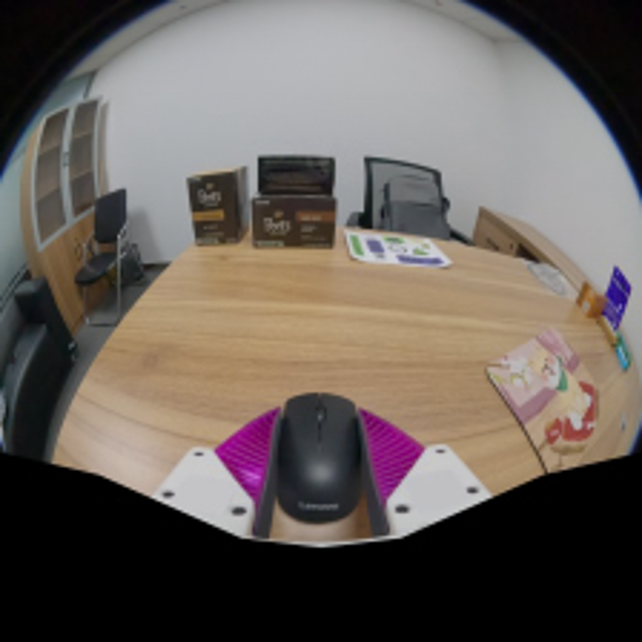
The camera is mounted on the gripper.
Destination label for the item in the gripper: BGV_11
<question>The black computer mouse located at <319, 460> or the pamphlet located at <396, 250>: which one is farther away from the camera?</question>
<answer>the pamphlet</answer>
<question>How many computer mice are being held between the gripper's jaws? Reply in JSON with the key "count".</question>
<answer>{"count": 1}</answer>
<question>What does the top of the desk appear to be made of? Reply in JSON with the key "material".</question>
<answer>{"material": "wood"}</answer>
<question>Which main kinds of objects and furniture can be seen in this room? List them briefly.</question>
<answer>Desk, computer mouse, brown boxes, chairs, cabinet, printed mat</answer>
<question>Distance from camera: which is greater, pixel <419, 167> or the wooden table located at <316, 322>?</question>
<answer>pixel <419, 167></answer>
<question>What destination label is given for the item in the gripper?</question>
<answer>The destination label is BGV_11.</answer>
